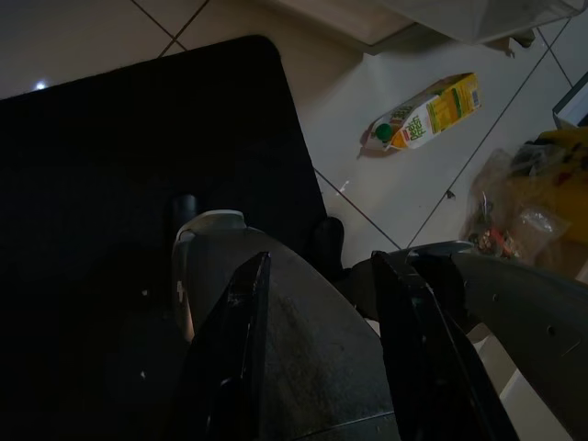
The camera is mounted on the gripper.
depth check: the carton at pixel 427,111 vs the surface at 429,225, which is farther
surface at 429,225
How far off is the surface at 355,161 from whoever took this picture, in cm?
70.8
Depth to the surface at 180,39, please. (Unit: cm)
56.4
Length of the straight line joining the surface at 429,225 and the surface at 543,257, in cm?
27.1
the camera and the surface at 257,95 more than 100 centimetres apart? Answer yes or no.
no
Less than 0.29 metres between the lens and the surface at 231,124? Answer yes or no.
no
